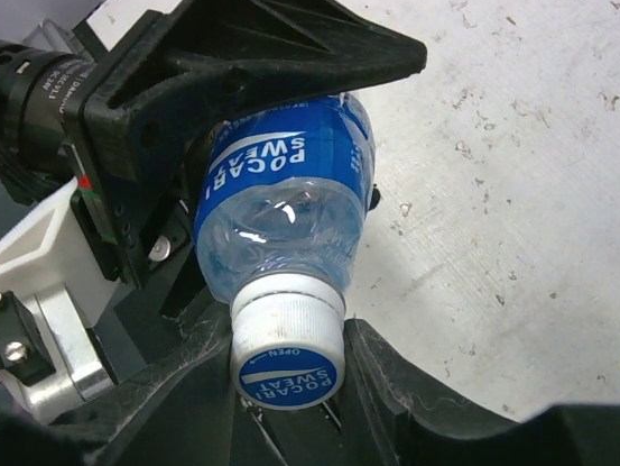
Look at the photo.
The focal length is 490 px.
Question: Using depth, how far is the white cap at <288, 308> from the blue-labelled bottle at <288, 181>?
Answer: 0.038 m

Question: Let's figure out how wide the white cap is.
Answer: 0.027 m

Question: The blue-labelled bottle less wide than 0.035 m? Return a boolean.
Answer: false

